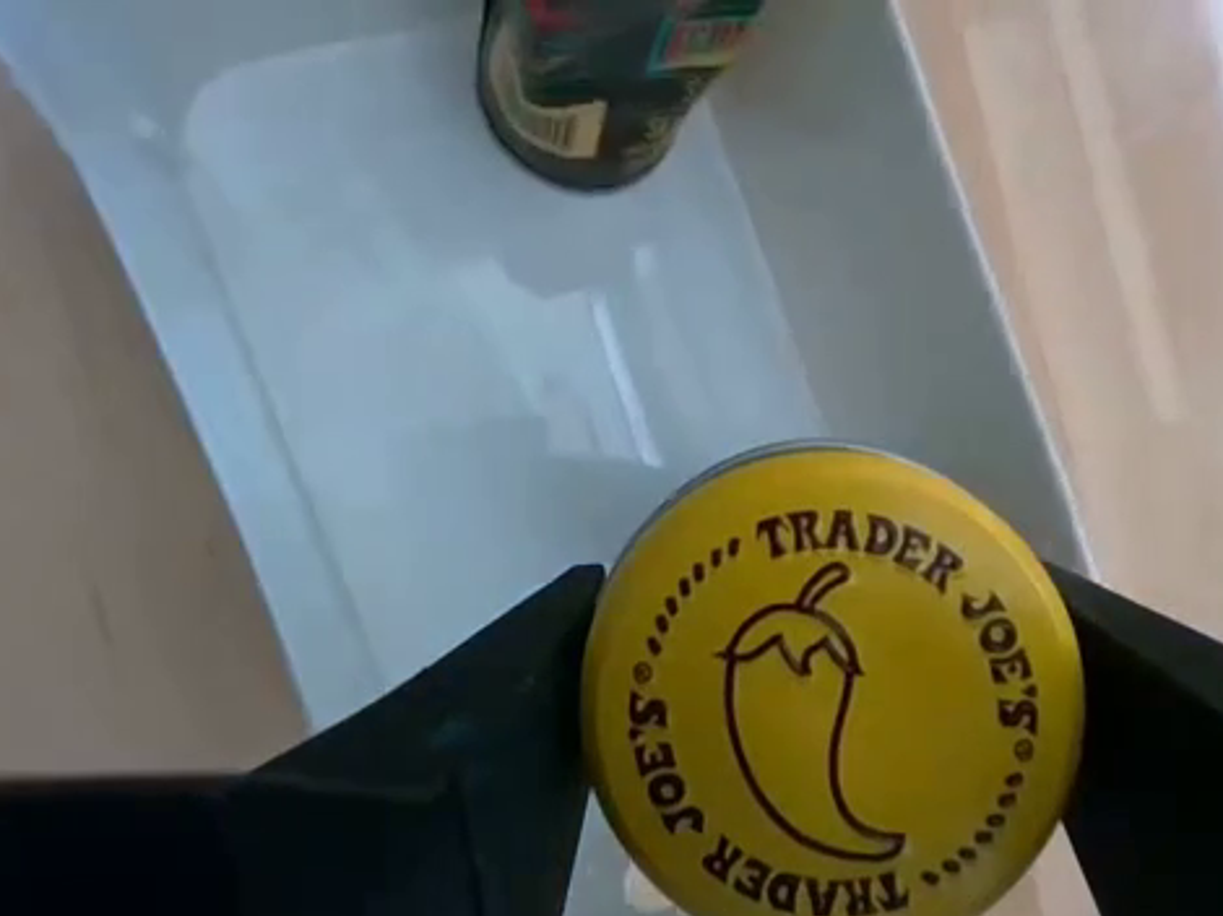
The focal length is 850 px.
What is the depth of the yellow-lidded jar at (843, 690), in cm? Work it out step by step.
Physical size ≈ 4.6 cm
Edge pixels: (581, 690), (1083, 690)
Apparent size = 1083 − 581 = 502 px
Depth = focal length × physical size ÷ apparent size = 850 × 4.6 ÷ 502 = 7.8 cm
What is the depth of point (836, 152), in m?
0.180
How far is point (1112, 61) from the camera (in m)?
0.259
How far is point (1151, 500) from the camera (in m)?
0.258
